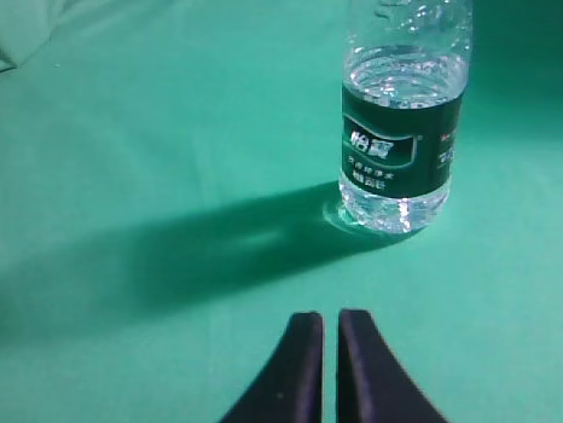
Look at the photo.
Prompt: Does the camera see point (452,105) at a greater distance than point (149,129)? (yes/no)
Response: no

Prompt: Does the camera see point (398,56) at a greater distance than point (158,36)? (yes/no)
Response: no

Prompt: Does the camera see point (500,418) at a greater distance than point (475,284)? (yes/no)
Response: no

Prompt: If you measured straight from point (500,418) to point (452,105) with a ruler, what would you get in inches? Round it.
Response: Just about 5 in.

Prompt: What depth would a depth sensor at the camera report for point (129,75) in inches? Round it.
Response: Somewhere near 19 in.

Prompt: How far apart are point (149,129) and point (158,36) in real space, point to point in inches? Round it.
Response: 6 in

